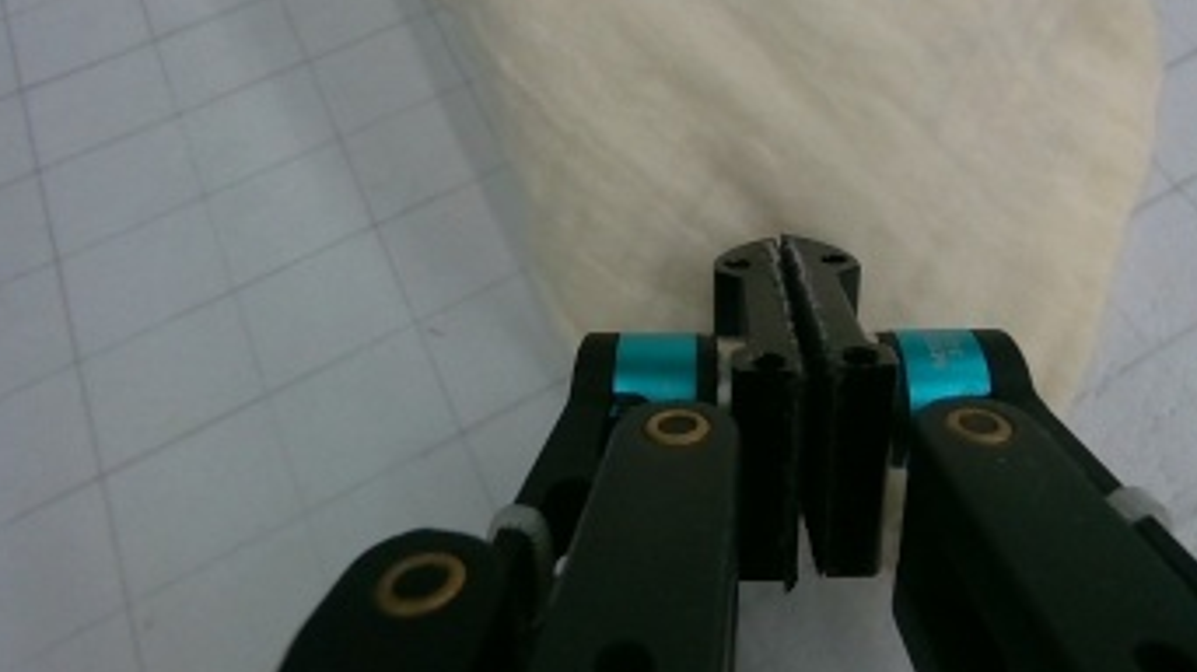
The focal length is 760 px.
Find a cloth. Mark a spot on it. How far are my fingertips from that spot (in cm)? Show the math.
Where the fingertips would meet: pixel (759, 320), depth: about 11.2 cm
Cloth: pixel (820, 47), depth: about 12.5 cm
Ahead = object depth - fingertip depth = 12.5 - 11.2 = 1.3 cm
Right of the fingertips: about 1.1 cm
Down from the fingertips: about -4.4 cm
Distance = sqrt(ahead^2 + right^2 + down^2) = sqrt(1.3^2 + 1.1^2 + (-4.4)^2) = 4.7 cm
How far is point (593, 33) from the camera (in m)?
0.121
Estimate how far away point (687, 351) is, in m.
0.080
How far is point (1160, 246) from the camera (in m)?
0.120
